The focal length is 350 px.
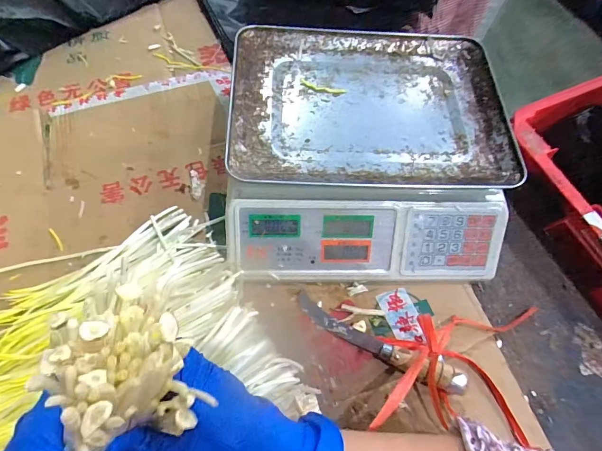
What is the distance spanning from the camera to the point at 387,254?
0.423 m

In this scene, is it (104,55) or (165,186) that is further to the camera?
(104,55)

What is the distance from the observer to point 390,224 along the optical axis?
16.15 inches

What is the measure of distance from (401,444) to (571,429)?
290 mm

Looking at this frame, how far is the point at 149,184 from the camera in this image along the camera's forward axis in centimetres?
50.0

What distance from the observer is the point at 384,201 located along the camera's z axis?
0.400 metres

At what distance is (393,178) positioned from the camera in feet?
1.256

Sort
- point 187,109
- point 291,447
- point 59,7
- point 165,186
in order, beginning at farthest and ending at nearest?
point 59,7 → point 187,109 → point 165,186 → point 291,447

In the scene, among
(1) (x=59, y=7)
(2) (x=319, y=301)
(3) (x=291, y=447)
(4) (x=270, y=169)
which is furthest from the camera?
(1) (x=59, y=7)

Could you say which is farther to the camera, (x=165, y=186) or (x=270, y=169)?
(x=165, y=186)

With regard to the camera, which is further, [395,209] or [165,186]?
[165,186]

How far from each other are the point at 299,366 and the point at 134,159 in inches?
14.70

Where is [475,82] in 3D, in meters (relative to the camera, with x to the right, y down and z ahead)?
(0.224, -0.185, 0.453)

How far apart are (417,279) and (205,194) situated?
0.307 m

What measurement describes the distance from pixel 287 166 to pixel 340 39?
21.0 cm

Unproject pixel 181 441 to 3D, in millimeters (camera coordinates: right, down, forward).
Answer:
(-72, 129, 211)

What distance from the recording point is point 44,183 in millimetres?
496

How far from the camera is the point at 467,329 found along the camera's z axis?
0.439m

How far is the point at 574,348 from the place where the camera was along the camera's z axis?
1.415 feet

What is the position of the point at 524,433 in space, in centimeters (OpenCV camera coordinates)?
(23.7, 22.1, 37.2)

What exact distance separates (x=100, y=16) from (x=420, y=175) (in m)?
0.635

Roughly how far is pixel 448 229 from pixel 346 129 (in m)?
0.168

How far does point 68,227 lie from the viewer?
1.540ft
